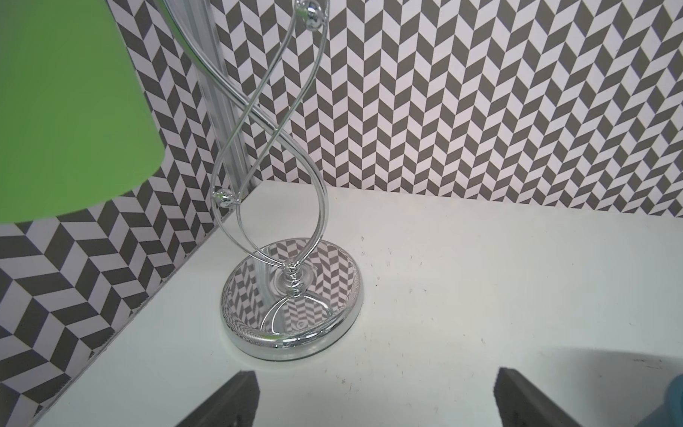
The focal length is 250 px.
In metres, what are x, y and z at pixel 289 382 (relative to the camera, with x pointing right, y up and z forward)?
(-0.046, -0.143, 0.222)

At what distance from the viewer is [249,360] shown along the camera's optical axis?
0.793 feet

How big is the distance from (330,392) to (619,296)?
36.4 cm

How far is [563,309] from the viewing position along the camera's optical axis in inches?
10.76

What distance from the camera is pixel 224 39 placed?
397mm

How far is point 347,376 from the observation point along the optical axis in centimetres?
22.3

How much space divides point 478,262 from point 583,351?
0.136m

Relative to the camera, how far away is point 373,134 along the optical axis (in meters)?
0.439

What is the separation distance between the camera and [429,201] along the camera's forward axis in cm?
46.9

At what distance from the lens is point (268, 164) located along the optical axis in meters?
0.505

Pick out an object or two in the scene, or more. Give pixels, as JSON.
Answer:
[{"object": "chrome glass rack", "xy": [290, 300]}, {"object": "box", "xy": [679, 405]}]

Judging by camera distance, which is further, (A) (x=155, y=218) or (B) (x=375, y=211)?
(B) (x=375, y=211)

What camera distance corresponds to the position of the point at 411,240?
0.383 metres

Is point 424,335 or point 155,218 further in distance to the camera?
point 155,218

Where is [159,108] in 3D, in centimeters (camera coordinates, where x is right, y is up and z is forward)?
(-23.8, 12.9, 35.5)

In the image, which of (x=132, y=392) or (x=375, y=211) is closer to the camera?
(x=132, y=392)

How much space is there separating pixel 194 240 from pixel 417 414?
40.3cm

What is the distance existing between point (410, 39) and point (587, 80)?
10.63 inches
